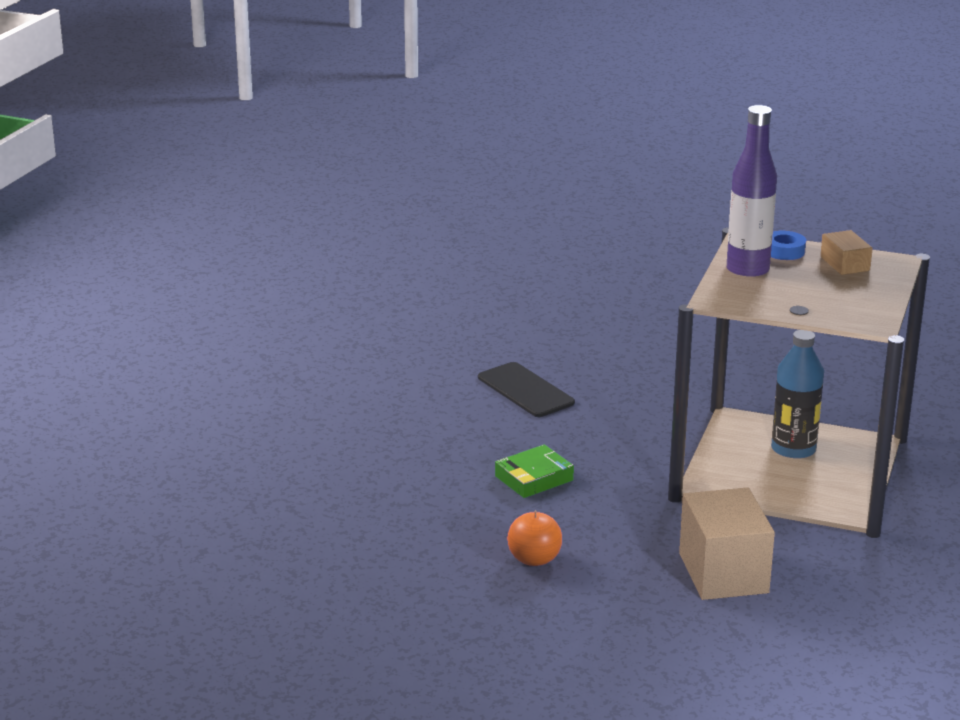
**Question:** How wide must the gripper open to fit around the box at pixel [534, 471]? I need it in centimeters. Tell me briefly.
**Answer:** Something like 10cm.

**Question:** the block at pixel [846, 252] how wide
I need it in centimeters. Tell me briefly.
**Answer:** Looks like 8cm.

